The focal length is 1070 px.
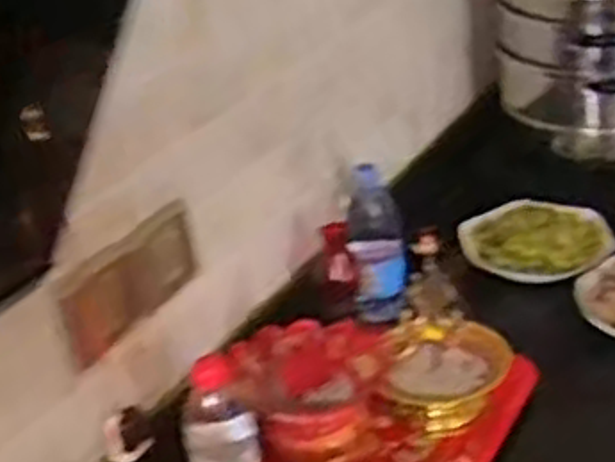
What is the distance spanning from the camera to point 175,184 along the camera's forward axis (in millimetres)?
1042

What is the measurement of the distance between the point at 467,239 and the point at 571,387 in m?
0.245

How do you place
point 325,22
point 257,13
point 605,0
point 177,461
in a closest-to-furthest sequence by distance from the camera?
point 177,461 → point 257,13 → point 325,22 → point 605,0

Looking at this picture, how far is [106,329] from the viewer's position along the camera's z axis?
0.963m

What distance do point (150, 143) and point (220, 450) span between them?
0.293 metres

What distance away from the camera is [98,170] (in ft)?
3.079

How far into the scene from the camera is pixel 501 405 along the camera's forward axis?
114.2 cm

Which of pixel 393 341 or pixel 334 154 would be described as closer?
pixel 393 341

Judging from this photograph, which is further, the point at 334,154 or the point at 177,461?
the point at 334,154

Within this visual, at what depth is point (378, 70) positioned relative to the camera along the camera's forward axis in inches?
55.93

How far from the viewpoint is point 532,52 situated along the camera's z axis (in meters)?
1.519

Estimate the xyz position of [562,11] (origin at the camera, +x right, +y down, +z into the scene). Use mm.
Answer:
(354, -306, 1470)

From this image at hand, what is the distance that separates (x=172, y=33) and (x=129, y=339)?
0.286 m

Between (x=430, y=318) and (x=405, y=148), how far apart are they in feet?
1.373

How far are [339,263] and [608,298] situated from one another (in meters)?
0.334

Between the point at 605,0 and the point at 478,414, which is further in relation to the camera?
the point at 605,0

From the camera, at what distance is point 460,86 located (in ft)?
5.202

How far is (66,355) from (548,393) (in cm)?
72.6

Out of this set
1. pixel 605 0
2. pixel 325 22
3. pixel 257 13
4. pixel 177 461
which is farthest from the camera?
pixel 605 0

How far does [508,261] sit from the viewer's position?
1395 millimetres

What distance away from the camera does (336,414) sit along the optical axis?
1.079 m

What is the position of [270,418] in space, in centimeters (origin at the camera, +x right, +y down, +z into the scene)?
(-3.8, 19.0, 109.2)

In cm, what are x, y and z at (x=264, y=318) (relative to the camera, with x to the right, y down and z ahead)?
(-4.6, 9.4, 116.2)
